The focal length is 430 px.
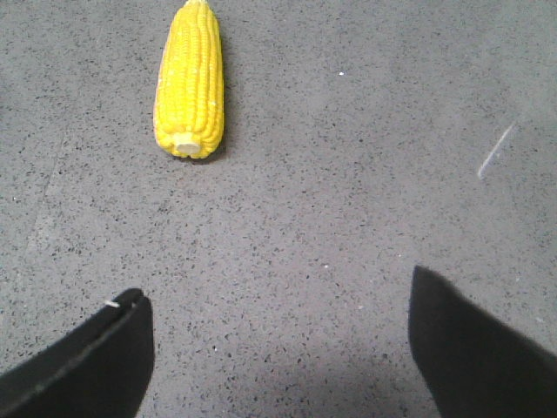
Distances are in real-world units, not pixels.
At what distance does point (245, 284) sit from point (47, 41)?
0.980ft

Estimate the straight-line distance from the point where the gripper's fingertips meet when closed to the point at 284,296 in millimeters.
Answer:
165

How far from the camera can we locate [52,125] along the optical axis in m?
0.343

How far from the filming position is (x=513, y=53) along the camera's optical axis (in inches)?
17.14

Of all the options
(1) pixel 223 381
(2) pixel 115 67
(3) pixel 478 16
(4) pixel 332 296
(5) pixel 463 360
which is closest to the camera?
(5) pixel 463 360

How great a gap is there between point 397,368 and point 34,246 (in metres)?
0.244

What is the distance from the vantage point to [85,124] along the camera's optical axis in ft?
1.136

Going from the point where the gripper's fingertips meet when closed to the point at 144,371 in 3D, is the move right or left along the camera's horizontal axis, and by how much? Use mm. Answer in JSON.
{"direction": "left", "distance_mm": 36}

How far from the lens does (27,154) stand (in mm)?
326

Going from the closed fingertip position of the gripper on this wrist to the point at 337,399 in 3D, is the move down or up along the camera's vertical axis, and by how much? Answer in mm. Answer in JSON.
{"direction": "down", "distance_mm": 83}

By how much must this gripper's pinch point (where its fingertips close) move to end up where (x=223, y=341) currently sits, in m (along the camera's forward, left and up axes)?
(0.144, 0.035, -0.055)

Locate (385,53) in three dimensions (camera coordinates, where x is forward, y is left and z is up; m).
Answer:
(0.422, -0.107, 0.142)

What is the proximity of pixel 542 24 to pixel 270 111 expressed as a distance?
0.330 metres

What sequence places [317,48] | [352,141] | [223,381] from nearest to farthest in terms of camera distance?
[223,381] < [352,141] < [317,48]

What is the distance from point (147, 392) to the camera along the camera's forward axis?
24.3 cm

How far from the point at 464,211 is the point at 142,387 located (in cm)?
28.2

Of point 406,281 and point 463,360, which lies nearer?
point 463,360

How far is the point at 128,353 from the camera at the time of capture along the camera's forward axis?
3.88 inches

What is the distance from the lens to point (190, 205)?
312 millimetres

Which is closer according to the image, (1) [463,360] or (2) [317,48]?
(1) [463,360]

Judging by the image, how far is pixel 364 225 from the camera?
312 millimetres

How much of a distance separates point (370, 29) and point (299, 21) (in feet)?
0.238

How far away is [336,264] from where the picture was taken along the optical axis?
294 mm

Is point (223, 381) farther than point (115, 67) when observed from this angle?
No

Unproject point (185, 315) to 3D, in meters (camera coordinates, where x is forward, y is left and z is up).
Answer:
(0.268, 0.056, -0.073)

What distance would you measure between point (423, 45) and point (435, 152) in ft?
0.457

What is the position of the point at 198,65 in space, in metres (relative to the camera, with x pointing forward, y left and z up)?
(0.330, 0.059, 0.102)
